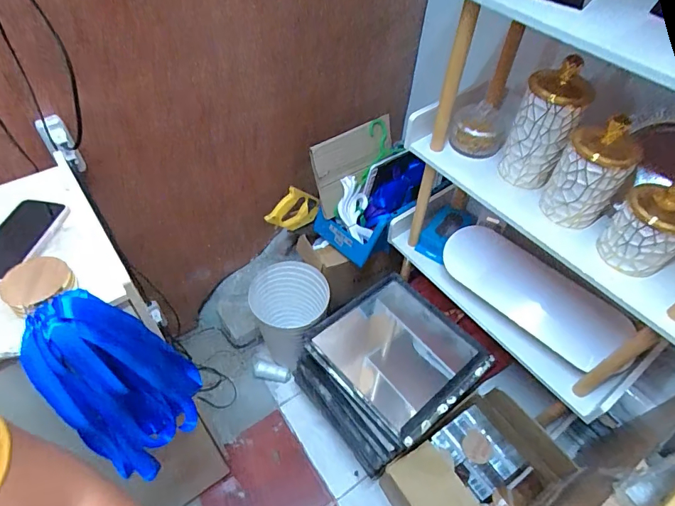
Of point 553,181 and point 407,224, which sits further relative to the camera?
point 407,224

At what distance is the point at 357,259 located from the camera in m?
1.206

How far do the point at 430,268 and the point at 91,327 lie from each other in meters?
0.827

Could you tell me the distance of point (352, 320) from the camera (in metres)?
2.050

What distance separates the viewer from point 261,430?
1272 millimetres

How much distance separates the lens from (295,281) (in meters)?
1.191

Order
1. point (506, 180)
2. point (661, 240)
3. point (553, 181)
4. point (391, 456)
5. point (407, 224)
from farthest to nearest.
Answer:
1. point (407, 224)
2. point (391, 456)
3. point (506, 180)
4. point (553, 181)
5. point (661, 240)

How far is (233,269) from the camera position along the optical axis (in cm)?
144.5

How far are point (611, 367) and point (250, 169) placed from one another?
1.045m

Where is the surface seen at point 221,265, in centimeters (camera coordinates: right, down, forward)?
(-38.6, 4.1, 143.3)

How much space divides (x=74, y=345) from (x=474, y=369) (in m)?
0.852

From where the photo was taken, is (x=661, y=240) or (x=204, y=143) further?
(x=204, y=143)

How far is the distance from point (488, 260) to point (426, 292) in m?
0.230

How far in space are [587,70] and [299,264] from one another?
814 millimetres

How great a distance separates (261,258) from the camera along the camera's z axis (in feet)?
4.761

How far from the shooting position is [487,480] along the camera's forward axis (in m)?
1.083

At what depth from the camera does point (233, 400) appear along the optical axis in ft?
4.334

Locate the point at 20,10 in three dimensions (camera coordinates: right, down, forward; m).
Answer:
(-0.388, -0.297, 0.527)

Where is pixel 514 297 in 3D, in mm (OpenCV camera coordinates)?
(425, 106, 1032)

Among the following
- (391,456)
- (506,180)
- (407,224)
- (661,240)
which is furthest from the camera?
(407,224)

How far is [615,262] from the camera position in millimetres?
710

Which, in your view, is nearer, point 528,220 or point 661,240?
point 661,240

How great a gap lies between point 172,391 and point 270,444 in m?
0.696
